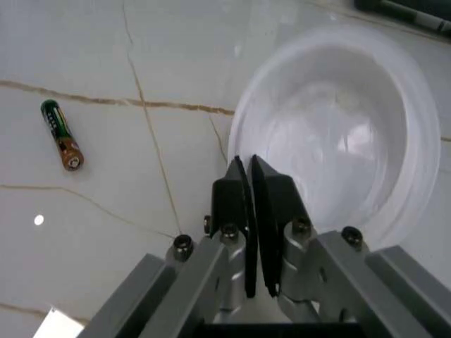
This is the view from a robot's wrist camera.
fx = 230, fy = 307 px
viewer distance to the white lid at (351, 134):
14 cm.
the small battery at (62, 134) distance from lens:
13 cm.
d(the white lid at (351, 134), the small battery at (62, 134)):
17 cm.
